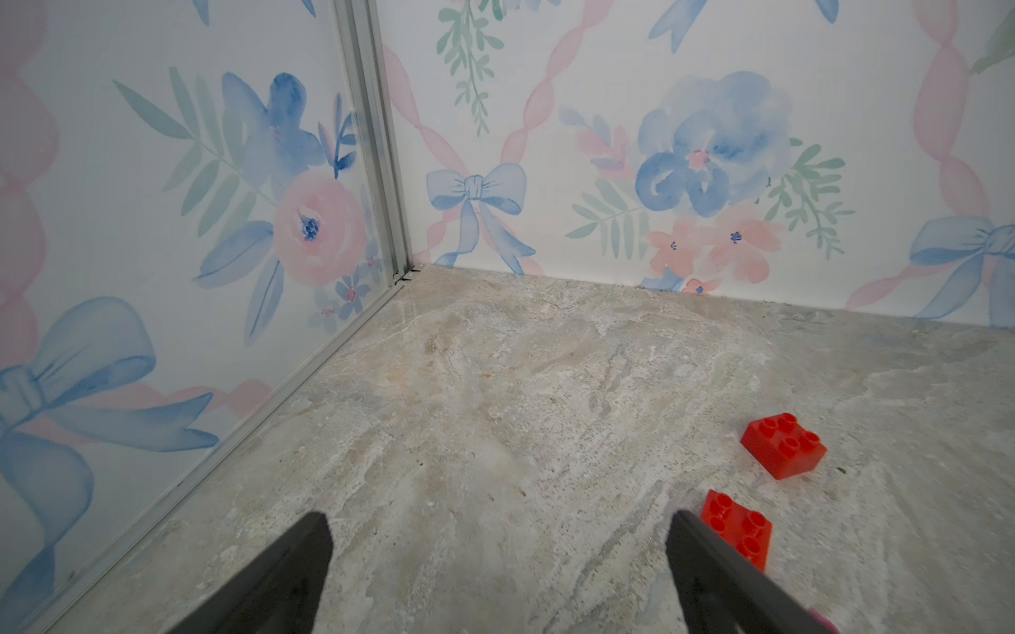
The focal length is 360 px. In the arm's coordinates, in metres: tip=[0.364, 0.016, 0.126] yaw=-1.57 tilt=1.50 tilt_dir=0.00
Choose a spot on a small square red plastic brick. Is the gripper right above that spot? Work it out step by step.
Small square red plastic brick: at (787, 447)
Spot straight below the gripper: below the image
Gap right in the image ≈ 0.182 m
Gap up in the image ≈ 0.099 m
Image right, in the arm's axes = (cos(yaw), sin(yaw)) = (cos(-1.57), sin(-1.57)) = (0.001, -1.000)
Image up, in the arm's axes = (-sin(yaw), cos(yaw)) = (1.000, 0.001)
Move = gap right × image right + gap up × image up = 0.182 × (0.001, -1.000) + 0.099 × (1.000, 0.001) = (0.099, -0.182) m
Target = tip + move = (0.364, 0.016) + (0.099, -0.182) = (0.463, -0.166) m
Distance to move = √(0.099² + (-0.182)²) = 0.207 m
Lined up (within 0.02 m)? 0.207 ≥ 0.02, so no
